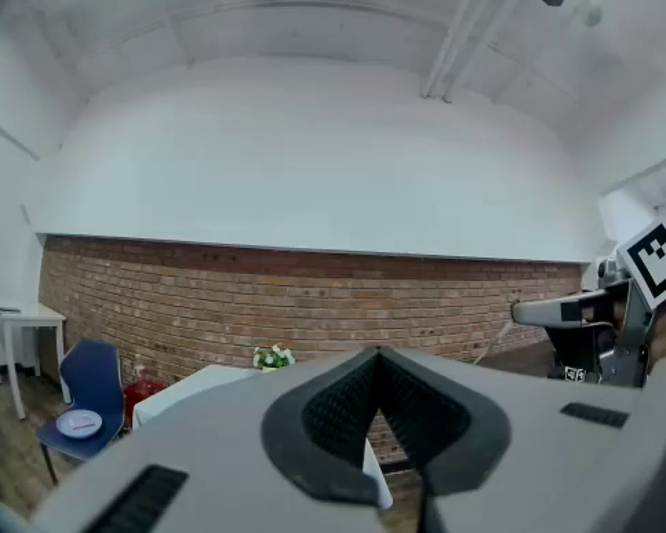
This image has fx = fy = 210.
Q1. Tell me how far into the scene the spot at pixel (219,154) sits, measured from the camera.
A1. approximately 112.7 cm

Q2. Tell me how far into the scene the spot at pixel (239,249) sits, measured from the camera.
A2. approximately 120.2 cm

Q3. Tell me how far into the scene the spot at pixel (477,236) sits, measured from the camera.
A3. approximately 108.6 cm

Q4. Tell me how far into the scene the spot at pixel (203,321) sits, measured from the camera.
A4. approximately 114.8 cm

Q5. Tell me how far into the scene the spot at pixel (341,254) sits, measured from the camera.
A5. approximately 120.3 cm

Q6. Tell me how far into the scene the spot at pixel (253,226) sits, measured from the camera.
A6. approximately 107.5 cm

Q7. Depth estimate for the spot at pixel (258,170), please.
A7. approximately 111.5 cm

Q8. how far the spot at pixel (239,249) from the spot at pixel (219,154)
A8. approximately 59.5 cm

